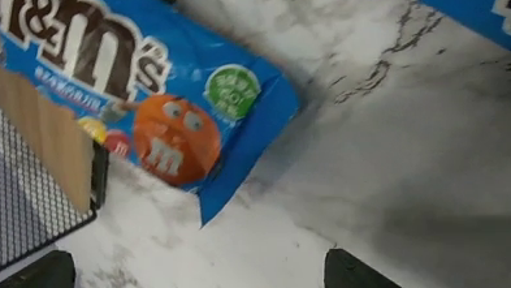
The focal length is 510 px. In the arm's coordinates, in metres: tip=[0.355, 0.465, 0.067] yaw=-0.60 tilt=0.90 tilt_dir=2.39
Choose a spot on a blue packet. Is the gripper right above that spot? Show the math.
Blue packet: at (124, 77)
Going straight down, the gripper lands at: (301, 198)
Error right in the picture ≈ -0.050 m
Error up in the picture ≈ 0.035 m
Picture right, in the arm's axes = (cos(yaw), sin(yaw)) = (cos(-0.60), sin(-0.60)) = (0.825, -0.565)
Picture up, in the arm's axes = (-sin(yaw), cos(yaw)) = (0.565, 0.825)
Move = error right * picture right + error up * picture up = -0.050 * (0.825, -0.565) + 0.035 * (0.565, 0.825) = (-0.021, 0.057) m
Target = tip + move = (0.355, 0.465) + (-0.021, 0.057) = (0.334, 0.522) m
Distance to move = sqrt((-0.021)^2 + 0.057^2) = 0.061 m
Lined up (within 0.02 m)? 0.061 >= 0.02, so no
